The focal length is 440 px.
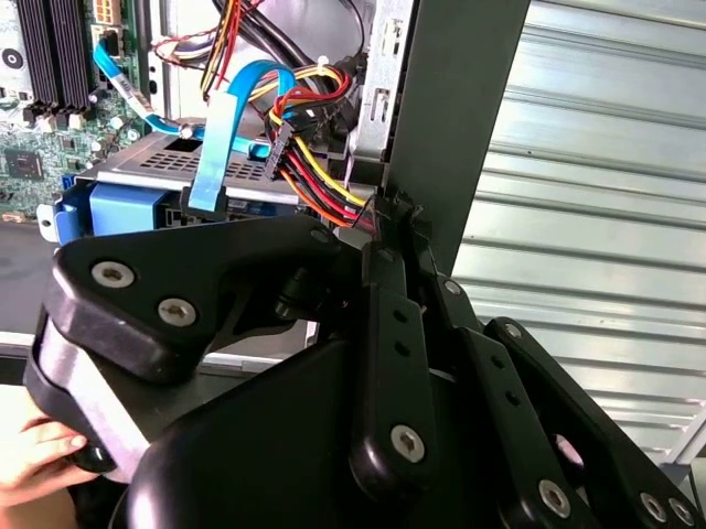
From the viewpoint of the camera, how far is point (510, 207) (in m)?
0.36

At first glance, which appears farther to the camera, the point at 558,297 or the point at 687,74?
the point at 558,297

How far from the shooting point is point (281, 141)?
0.16 metres

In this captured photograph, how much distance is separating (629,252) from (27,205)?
1.635ft

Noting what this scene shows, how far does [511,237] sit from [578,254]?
0.07 metres

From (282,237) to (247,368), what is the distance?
0.13 m

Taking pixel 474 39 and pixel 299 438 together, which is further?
pixel 474 39

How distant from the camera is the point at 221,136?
0.13 m

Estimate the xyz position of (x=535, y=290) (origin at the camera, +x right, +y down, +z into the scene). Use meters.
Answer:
(0.170, 0.026, 0.401)

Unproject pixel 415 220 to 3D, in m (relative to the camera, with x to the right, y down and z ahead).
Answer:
(0.023, -0.015, 0.157)

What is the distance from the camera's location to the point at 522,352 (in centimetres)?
11.3

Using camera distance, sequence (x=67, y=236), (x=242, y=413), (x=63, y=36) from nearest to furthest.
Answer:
(x=242, y=413), (x=67, y=236), (x=63, y=36)

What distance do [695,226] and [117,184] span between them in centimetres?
44.1

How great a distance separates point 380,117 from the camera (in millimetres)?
161

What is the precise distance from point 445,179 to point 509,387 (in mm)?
97

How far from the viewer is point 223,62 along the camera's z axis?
240 millimetres

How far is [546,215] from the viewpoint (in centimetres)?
36.5

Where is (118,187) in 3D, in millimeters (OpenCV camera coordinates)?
(-103, -33, 191)

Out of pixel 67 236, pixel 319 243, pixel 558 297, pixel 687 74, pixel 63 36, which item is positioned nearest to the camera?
pixel 319 243

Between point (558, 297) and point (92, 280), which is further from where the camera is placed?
point (558, 297)

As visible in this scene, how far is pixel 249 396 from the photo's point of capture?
6.9cm

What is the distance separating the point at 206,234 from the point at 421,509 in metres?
0.07

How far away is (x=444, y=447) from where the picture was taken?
77 mm
